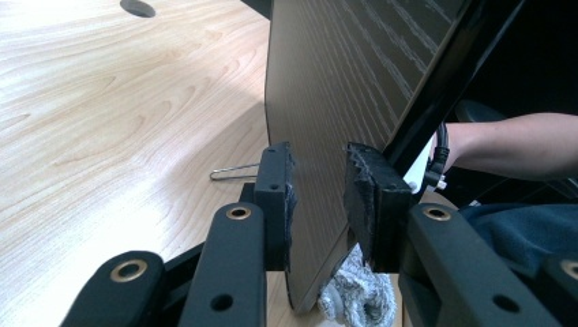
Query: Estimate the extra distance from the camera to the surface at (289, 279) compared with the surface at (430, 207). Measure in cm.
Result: 18.9
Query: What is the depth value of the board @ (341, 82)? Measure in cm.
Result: 14.5
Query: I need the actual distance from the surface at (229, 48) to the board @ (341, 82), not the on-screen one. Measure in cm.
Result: 39.5
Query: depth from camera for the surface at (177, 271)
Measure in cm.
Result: 6.6
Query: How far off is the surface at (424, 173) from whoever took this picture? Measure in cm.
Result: 19.2
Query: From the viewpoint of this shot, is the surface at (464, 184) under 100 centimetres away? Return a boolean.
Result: True
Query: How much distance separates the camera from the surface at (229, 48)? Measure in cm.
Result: 48.8
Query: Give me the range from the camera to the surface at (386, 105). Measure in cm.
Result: 9.1
